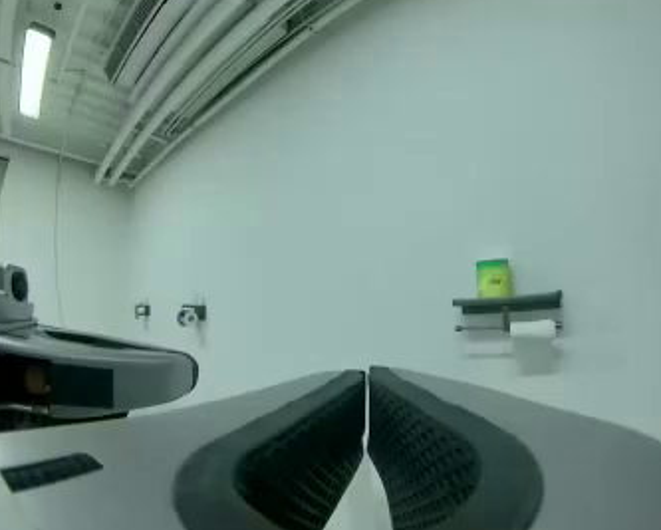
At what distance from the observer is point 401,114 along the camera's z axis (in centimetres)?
104.2

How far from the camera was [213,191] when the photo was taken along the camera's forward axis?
199.8 centimetres

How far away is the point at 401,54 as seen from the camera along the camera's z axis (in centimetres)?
105.2

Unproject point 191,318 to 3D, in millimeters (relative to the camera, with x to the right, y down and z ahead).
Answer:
(-908, 362, 1923)

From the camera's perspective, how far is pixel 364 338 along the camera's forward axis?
43.42 inches

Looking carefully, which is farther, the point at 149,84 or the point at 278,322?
the point at 149,84

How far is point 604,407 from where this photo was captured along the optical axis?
0.58m

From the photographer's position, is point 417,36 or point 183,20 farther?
point 183,20

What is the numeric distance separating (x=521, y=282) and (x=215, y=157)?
2.08 m

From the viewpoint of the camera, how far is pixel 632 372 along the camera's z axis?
1.767 ft

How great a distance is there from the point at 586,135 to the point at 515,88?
28.6 cm

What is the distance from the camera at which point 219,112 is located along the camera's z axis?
2.14 meters

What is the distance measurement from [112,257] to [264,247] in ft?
9.88

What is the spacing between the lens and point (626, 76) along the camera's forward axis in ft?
1.69

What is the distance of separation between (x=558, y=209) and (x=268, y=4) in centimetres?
160.1

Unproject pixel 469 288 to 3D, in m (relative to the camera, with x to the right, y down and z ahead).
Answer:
(0.418, 0.081, 0.853)

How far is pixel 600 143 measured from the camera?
1.946 ft

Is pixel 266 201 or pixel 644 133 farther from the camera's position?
pixel 266 201

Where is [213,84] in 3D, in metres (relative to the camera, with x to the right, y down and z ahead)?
(-0.907, -1.305, 1.939)

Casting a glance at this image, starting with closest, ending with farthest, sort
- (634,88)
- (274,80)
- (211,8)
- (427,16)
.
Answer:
(634,88) → (427,16) → (211,8) → (274,80)

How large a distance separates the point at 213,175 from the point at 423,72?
1.60 metres

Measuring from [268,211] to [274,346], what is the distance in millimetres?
674

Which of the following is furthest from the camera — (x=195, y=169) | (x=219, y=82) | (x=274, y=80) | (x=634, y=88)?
(x=195, y=169)
